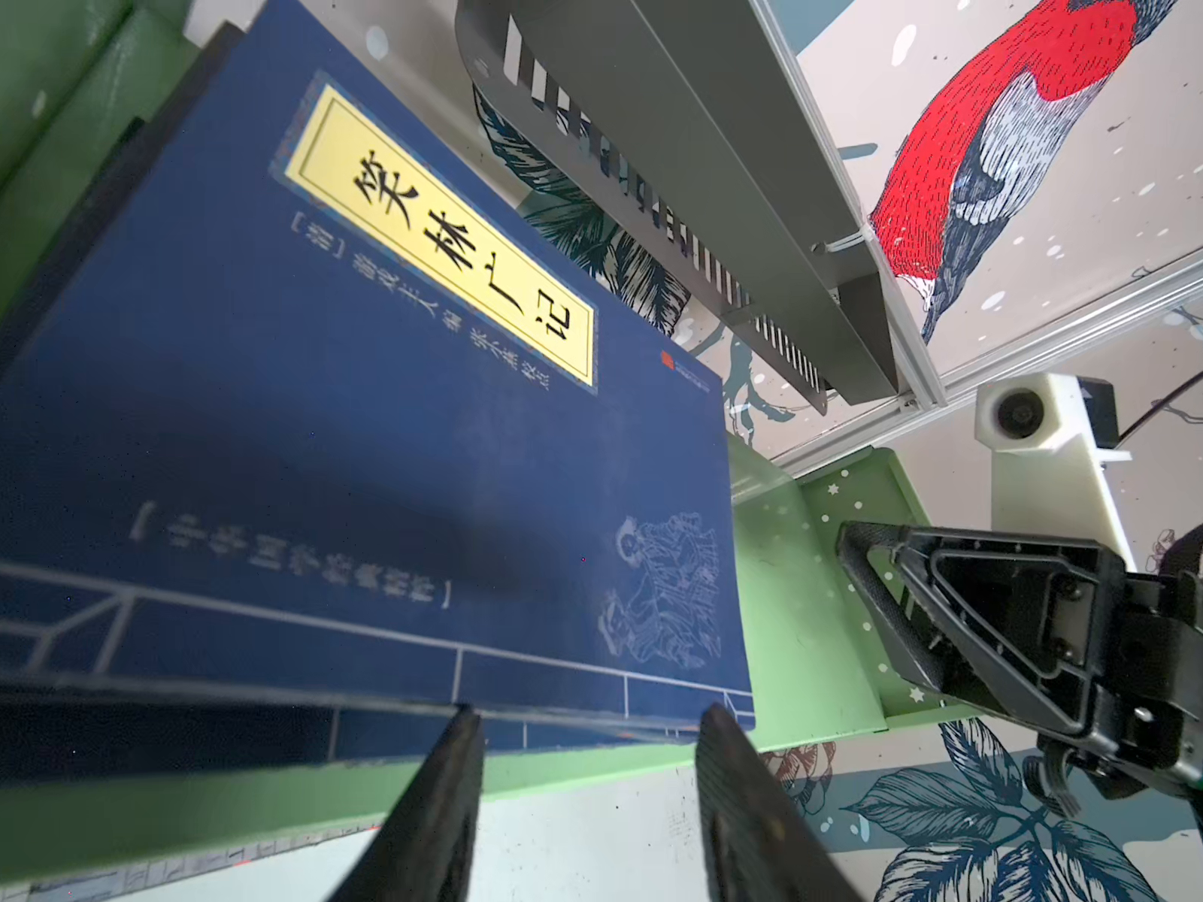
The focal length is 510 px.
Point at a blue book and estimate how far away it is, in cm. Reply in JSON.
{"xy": [333, 461], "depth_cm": 9.3}
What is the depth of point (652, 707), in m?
0.134
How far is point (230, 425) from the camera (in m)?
0.083
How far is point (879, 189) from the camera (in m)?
0.462
